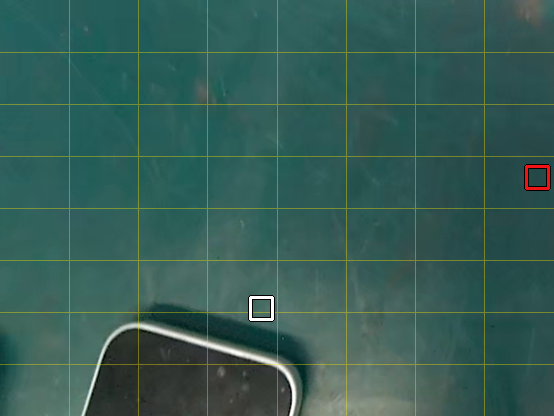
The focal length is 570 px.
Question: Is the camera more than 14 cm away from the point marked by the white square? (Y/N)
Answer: Y

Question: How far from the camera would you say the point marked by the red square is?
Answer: From the lens, the point marked by the red square is about 19.8 cm away.

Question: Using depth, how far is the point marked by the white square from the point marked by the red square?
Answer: The estimated distance from the point marked by the red square to the point marked by the white square is 11.2 cm.

